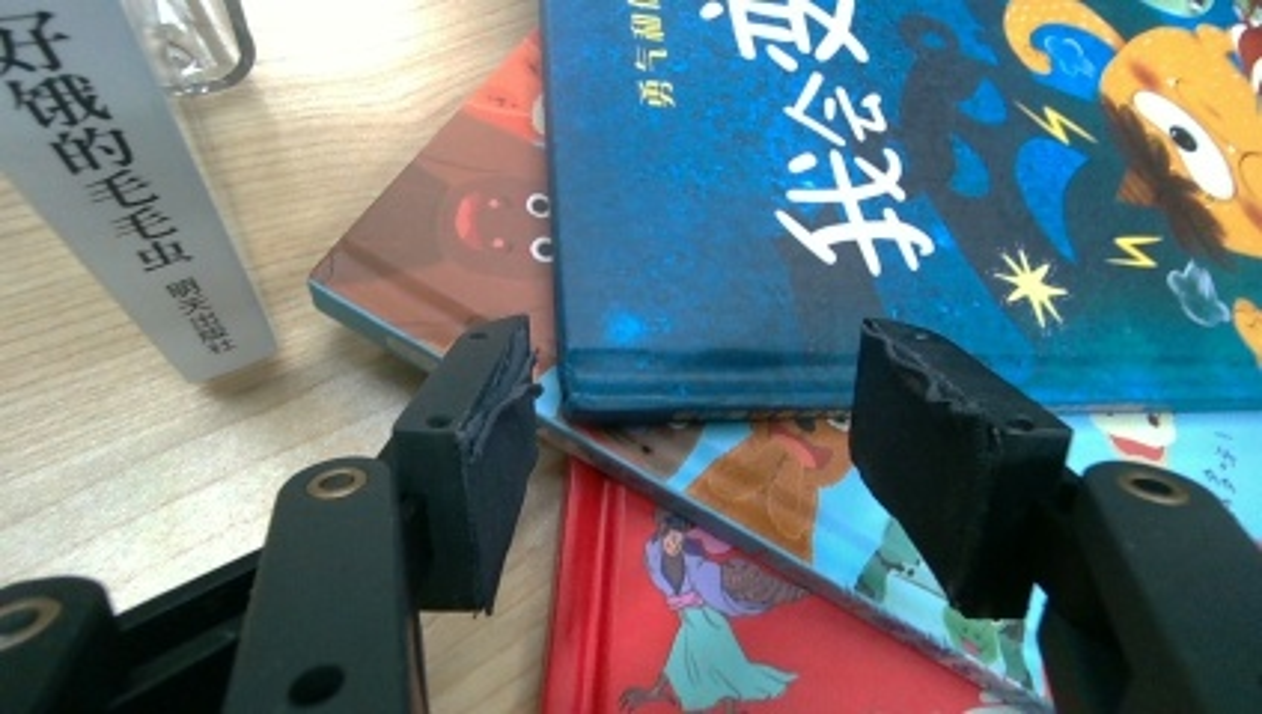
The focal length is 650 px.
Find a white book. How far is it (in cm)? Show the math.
Location: (126, 179)
Edge pixels: (49, 219), (190, 155)
Size in pixels = √((190 - 49)² + (219 - 155)²) = 155 px
True size ≈ 1.6 cm
Distance from the camera = focal length × true size / size in pixels = 650 × 1.6 / 155 = 6.7 cm
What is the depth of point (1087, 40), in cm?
18.0
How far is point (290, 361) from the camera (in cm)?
12.4
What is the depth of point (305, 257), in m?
0.132
